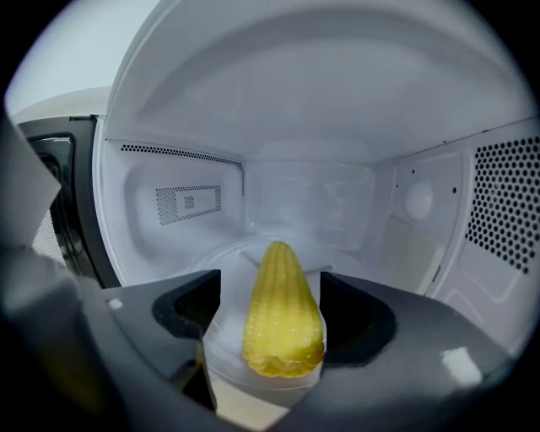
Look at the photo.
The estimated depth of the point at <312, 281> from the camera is 0.17 meters.
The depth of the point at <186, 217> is 0.20 meters.
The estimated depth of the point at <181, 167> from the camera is 0.17 meters.
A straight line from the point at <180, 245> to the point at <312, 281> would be 0.21 meters long.
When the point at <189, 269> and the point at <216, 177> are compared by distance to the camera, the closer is the point at <189, 269>.
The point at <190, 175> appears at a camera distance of 0.19 meters.
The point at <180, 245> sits 0.18 meters from the camera.
